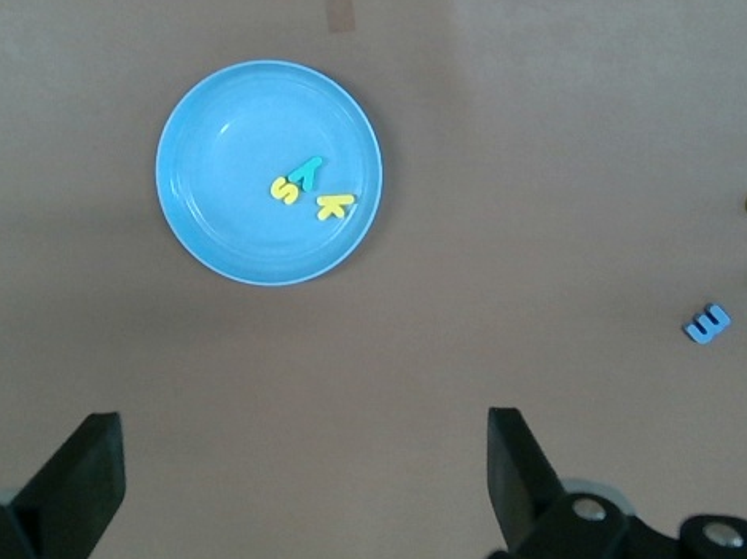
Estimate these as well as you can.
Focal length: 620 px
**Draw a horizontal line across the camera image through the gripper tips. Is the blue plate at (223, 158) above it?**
yes

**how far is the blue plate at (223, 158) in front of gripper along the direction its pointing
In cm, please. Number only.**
39.6

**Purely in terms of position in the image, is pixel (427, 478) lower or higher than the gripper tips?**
lower

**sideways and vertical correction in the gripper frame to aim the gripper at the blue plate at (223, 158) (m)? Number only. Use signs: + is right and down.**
(-0.101, -0.055)

